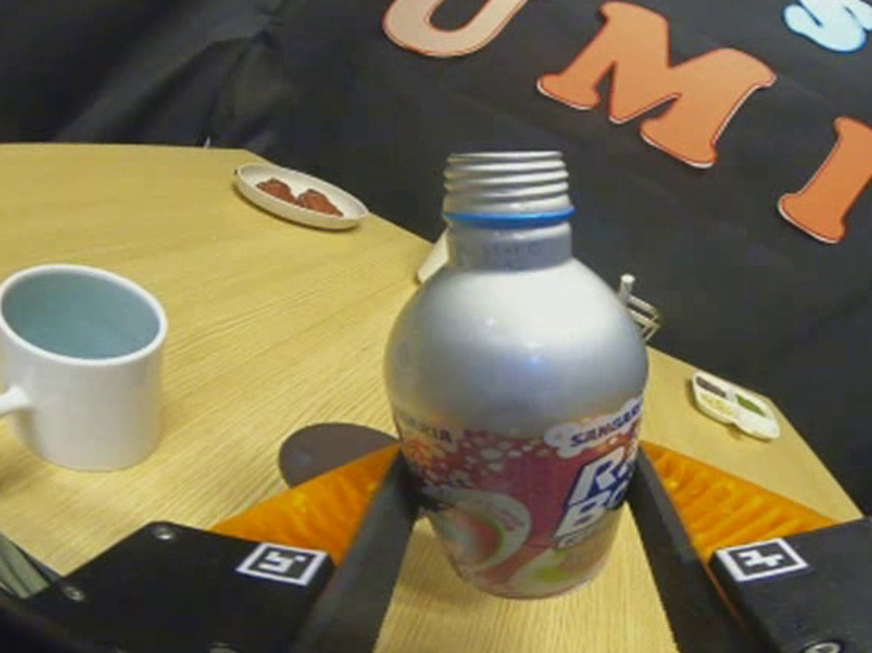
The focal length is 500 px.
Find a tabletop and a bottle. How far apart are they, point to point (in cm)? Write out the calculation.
Tabletop: at (244, 316), depth ≈ 38.7 cm
Bottle: at (516, 378), depth ≈ 10.1 cm
Offset across the image ≈ 23.0 cm
Depth offset = 38.7 - 10.1 = 28.6 cm
Straight-line distance = sqrt(offset across the image^2 + depth offset^2) = sqrt(23.0^2 + 28.6^2) = 36.7 cm
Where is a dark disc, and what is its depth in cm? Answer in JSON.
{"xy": [322, 449], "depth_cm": 27.8}
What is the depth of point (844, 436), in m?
0.831
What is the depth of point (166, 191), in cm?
54.3
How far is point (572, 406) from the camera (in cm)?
10.2
